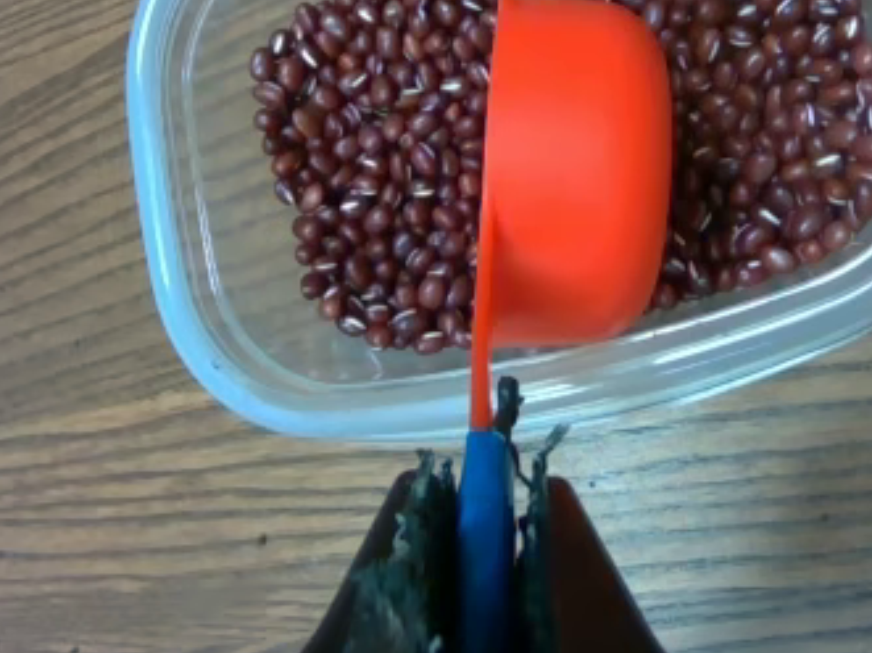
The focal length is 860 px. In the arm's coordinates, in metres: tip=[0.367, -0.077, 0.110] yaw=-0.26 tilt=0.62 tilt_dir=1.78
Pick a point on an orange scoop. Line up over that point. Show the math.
Orange scoop: at (580, 90)
Where the gripper would land: (667, 405)
Offset right in the image ≈ -0.001 m
Offset up in the image ≈ 0.058 m
Image right, in the arm's axes = (cos(yaw), sin(yaw)) = (cos(-0.26), sin(-0.26)) = (0.966, -0.257)
Image up, in the arm's axes = (-sin(yaw), cos(yaw)) = (0.257, 0.966)
Move = offset right × image right + offset up × image up = -0.001 × (0.966, -0.257) + 0.058 × (0.257, 0.966) = (0.014, 0.056) m
Goal = tip + move = (0.367, -0.077) + (0.014, 0.056) = (0.381, -0.021) m
Length of the move = √(0.014² + 0.056²) = 0.058 m
Lined up already (within 0.02 m)? 0.058 ≥ 0.02, so no
